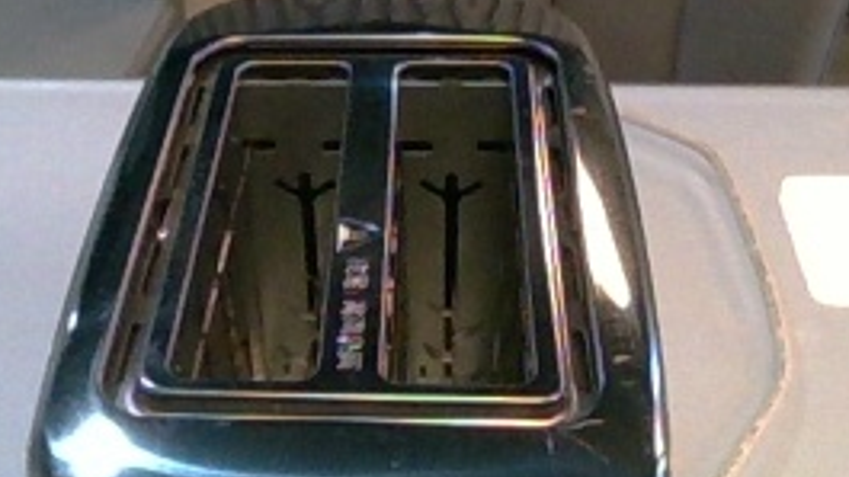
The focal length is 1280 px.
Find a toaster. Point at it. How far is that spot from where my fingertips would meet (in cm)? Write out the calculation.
Where the fingertips would meet: pixel (460, 387), depth: about 10.0 cm
Toaster: pixel (347, 430), depth: about 29.1 cm
Ahead = object depth - fingertip depth = 29.1 - 10.0 = 19.1 cm
Right of the fingertips: about -1.1 cm
Down from the fingertips: about 5.3 cm
Distance = sqrt(ahead^2 + right^2 + down^2) = sqrt(19.1^2 + (-1.1)^2 + 5.3^2) = 19.9 cm
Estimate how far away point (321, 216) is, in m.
0.413
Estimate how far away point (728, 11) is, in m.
1.114
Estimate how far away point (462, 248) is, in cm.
42.7
